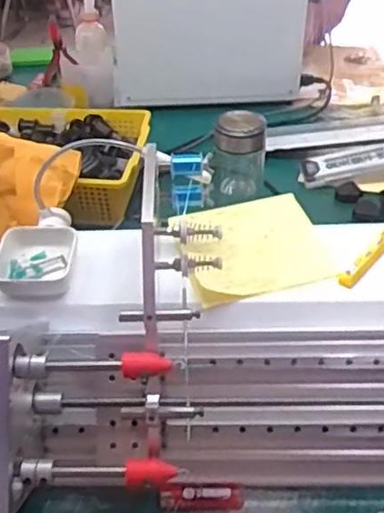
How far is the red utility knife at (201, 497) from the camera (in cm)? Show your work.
Edges: (158, 497), (243, 499)
Actual span parallel to the image plane ≈ 8.1 cm
Span in pixels = √((243 - 158)² + (499 - 497)²) = 85 px
Focal length ≈ 630 px
Distance = focal length · actual span / span in pixels = 630 · 8.1 / 85 = 60.0 cm
